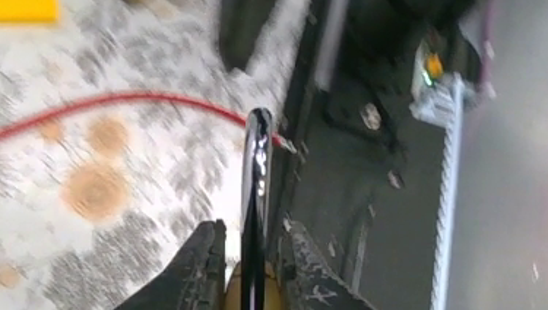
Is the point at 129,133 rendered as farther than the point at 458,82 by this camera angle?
No

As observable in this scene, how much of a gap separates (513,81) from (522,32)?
62mm

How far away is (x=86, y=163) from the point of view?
427 millimetres

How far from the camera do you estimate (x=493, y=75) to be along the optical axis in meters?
0.571

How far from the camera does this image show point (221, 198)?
445 millimetres

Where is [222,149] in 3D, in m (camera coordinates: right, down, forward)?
(-0.038, -0.004, 0.462)

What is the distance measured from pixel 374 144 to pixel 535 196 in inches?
5.82

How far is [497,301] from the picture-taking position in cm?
47.4

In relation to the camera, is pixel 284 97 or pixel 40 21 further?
pixel 284 97

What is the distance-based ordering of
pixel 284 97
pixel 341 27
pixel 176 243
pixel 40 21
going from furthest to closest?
pixel 341 27
pixel 284 97
pixel 40 21
pixel 176 243

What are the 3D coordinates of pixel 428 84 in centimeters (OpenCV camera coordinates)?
(13.3, -6.1, 54.3)

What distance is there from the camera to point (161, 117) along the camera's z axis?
458 mm

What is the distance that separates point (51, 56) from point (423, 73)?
30.4 centimetres

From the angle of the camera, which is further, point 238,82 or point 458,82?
point 458,82

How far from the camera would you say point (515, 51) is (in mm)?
593

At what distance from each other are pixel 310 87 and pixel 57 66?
0.194 meters

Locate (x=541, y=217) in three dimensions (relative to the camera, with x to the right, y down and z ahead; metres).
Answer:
(0.220, 0.051, 0.520)

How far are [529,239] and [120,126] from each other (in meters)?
0.332

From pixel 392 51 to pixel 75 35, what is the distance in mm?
250

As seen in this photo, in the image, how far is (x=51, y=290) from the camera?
38.6cm

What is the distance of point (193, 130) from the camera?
46.2 centimetres

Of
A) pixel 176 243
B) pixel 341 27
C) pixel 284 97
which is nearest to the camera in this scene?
pixel 176 243

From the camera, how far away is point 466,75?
22.03 inches
